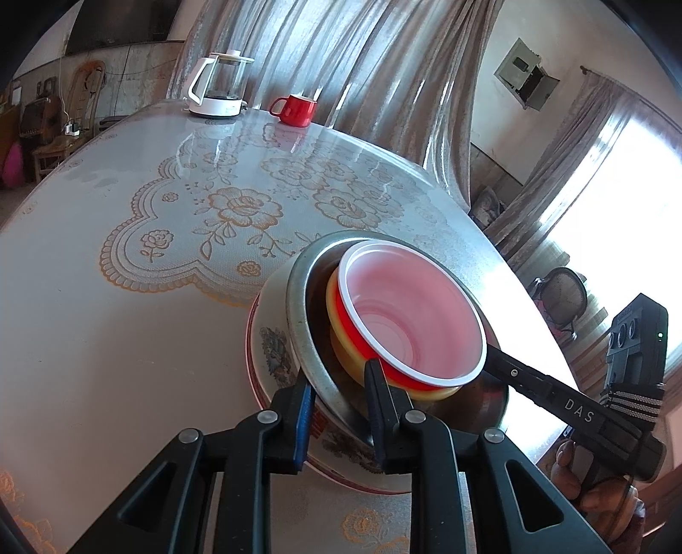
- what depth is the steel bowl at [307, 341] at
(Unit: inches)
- 4.4 inches
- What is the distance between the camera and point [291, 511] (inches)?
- 4.5 inches
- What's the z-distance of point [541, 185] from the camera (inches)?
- 67.5 inches
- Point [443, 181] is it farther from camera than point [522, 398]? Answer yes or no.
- Yes
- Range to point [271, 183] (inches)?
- 13.4 inches
